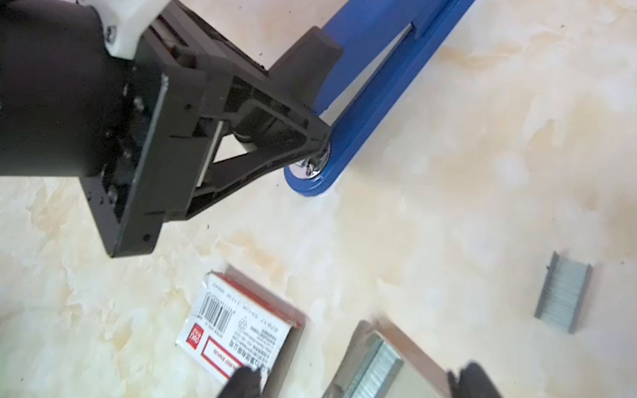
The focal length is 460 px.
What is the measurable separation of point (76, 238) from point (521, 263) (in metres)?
0.344

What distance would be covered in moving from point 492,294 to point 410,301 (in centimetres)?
3.7

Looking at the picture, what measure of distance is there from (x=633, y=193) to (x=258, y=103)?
0.479 feet

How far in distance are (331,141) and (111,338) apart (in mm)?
201

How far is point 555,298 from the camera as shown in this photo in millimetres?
177

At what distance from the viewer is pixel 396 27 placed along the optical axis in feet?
0.706

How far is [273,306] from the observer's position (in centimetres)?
25.7

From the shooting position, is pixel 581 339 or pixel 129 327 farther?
pixel 129 327

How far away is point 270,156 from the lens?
0.684 feet

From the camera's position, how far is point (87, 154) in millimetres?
155

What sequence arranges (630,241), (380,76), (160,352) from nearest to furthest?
(630,241), (380,76), (160,352)

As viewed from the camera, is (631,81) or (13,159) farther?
(631,81)

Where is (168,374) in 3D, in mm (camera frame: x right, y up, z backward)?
(-84, -91, -290)

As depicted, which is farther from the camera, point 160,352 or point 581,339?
point 160,352

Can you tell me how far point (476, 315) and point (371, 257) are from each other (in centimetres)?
5.6

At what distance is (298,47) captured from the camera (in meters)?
0.212

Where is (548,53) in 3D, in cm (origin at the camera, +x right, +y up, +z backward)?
(10.7, 6.3, -20.0)

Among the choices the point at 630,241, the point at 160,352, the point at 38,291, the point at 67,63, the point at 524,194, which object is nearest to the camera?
the point at 67,63

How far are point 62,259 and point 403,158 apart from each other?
30.5 centimetres

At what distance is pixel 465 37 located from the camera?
0.748 feet

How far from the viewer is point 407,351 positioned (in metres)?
0.207

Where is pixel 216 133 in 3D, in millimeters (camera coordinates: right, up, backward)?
(-34, 22, -158)

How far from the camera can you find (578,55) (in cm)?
19.1
